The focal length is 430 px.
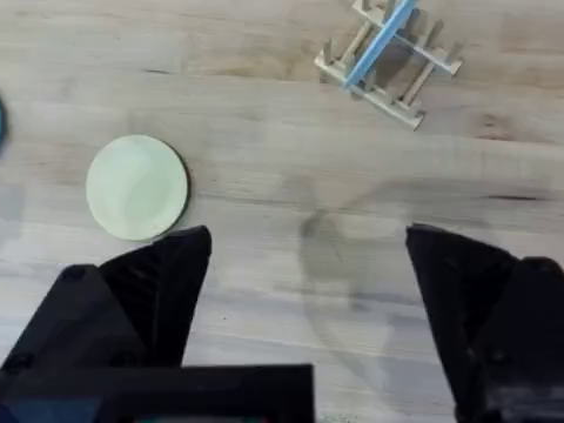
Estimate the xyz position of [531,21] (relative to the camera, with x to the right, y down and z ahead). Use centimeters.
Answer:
(25.6, -19.5, 42.4)

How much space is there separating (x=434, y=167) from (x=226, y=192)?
22.3cm

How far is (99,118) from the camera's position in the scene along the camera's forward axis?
0.49 meters

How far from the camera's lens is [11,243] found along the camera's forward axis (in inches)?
20.02

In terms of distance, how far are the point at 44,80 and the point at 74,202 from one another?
0.474ft

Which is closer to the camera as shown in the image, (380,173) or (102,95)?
(380,173)

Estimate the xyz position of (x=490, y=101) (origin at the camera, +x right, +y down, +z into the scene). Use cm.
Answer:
(21.5, -11.4, 43.1)

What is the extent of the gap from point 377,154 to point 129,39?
0.997ft

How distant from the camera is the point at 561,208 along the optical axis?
42.1cm

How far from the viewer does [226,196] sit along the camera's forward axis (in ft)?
1.55

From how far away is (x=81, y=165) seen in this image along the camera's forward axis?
0.50m

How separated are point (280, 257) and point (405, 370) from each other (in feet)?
0.58

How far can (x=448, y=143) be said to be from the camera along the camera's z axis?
0.44 meters

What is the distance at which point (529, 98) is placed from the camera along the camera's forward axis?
425 mm

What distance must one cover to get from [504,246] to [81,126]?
47.7 centimetres

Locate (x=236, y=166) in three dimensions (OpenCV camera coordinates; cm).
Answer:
(-4.9, -4.9, 47.0)

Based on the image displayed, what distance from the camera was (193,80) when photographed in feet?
1.56

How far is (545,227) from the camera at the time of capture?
0.42 m

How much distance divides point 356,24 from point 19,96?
38.9 cm

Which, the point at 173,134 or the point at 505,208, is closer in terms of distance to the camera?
the point at 505,208

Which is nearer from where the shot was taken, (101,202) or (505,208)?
(505,208)
